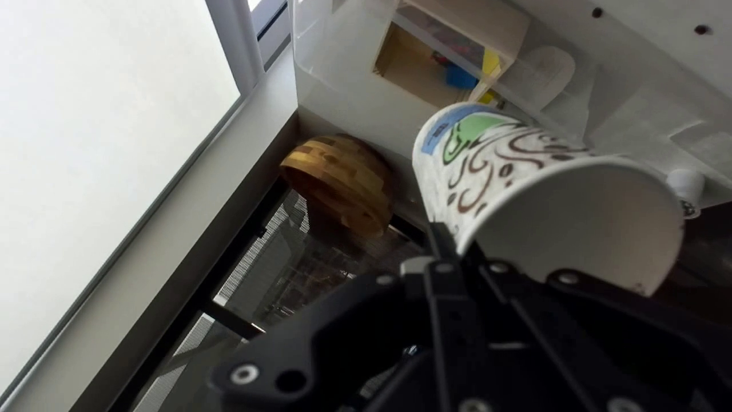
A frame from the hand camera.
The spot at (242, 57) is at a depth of 34.2 in.
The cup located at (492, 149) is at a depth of 6.4 in.
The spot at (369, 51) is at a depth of 20.2 in.
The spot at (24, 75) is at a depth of 19.2 in.
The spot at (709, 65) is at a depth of 14.6 in.
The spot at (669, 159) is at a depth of 19.2 in.
